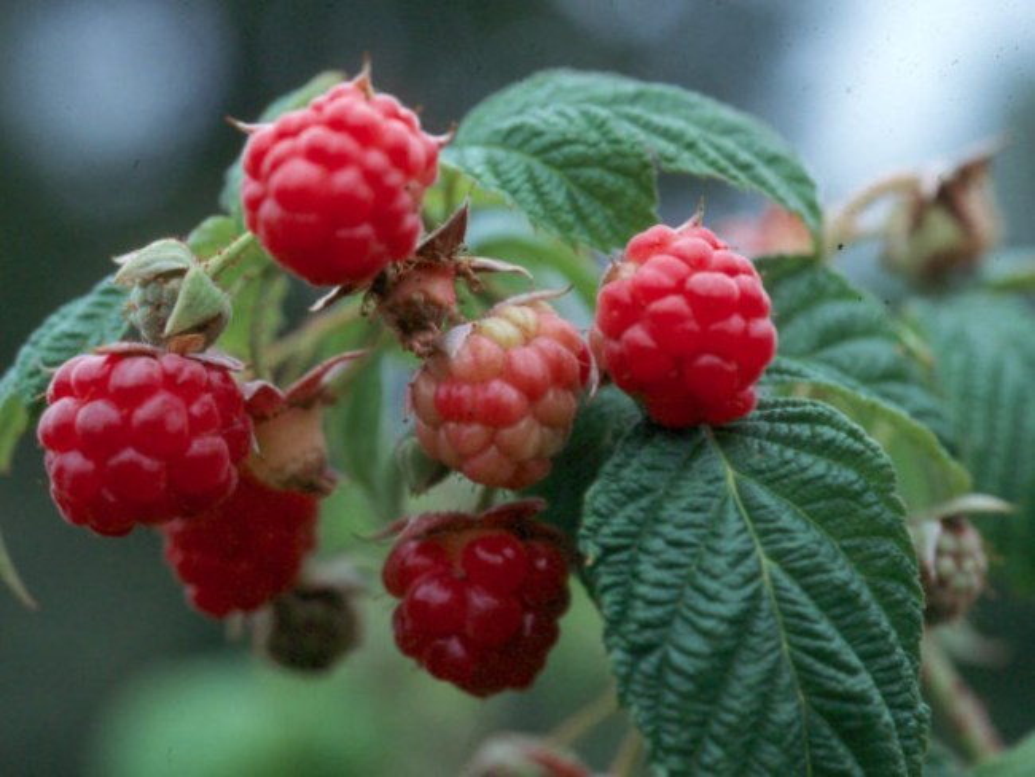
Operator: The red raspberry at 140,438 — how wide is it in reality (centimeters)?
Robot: about 1.8 cm
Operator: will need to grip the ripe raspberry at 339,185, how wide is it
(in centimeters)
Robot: about 1.6 cm
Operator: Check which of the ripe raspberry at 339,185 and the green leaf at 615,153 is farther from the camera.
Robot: the green leaf
